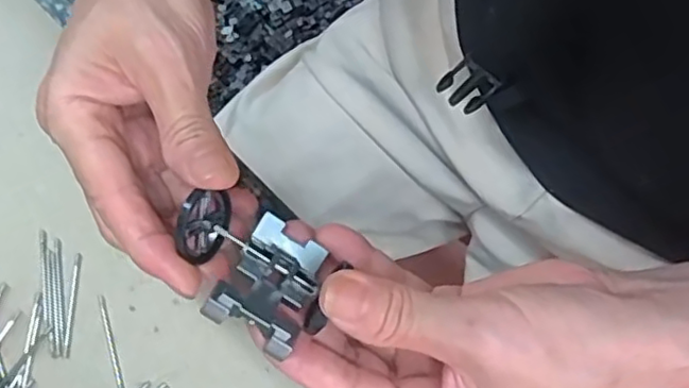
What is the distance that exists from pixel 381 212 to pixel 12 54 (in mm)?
274

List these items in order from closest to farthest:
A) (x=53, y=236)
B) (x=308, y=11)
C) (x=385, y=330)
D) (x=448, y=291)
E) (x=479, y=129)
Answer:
(x=385, y=330), (x=448, y=291), (x=53, y=236), (x=479, y=129), (x=308, y=11)

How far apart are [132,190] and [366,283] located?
84mm

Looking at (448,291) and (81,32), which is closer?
(81,32)

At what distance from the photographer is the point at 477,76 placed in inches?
15.13

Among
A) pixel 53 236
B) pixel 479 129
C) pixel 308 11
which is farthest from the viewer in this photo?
pixel 308 11

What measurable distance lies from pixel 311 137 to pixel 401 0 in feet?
0.37

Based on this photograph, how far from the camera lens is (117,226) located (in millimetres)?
220

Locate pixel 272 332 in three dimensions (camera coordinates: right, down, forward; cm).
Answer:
(-2.4, 4.6, 22.2)

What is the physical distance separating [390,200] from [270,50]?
420 millimetres

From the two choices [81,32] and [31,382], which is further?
[31,382]

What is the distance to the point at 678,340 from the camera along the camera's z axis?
22.5cm

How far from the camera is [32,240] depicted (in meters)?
0.29

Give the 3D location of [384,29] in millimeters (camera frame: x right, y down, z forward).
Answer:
(27, -112, 473)

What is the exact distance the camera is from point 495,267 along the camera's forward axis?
490 mm

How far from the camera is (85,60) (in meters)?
0.23

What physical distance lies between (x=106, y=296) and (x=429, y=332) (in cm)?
15.3

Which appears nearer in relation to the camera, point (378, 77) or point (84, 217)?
point (84, 217)

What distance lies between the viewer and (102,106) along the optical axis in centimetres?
23.2

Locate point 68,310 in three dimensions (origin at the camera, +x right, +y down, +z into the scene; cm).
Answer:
(-12.1, 5.1, 28.9)

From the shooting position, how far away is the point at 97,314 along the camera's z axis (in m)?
0.29

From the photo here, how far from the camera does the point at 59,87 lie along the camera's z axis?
22.8cm

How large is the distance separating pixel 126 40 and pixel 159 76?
1.6 centimetres
